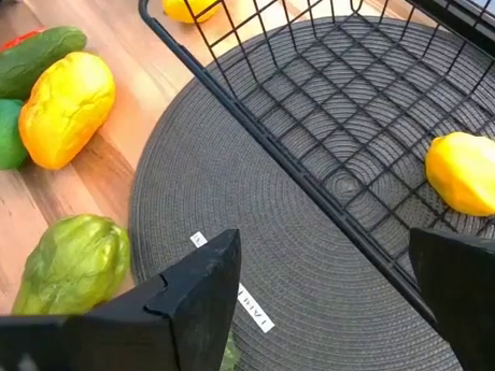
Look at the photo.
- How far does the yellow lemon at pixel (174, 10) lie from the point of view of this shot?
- 35.8 cm
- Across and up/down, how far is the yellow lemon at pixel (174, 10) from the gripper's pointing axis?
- left: 13.6 cm; up: 9.7 cm
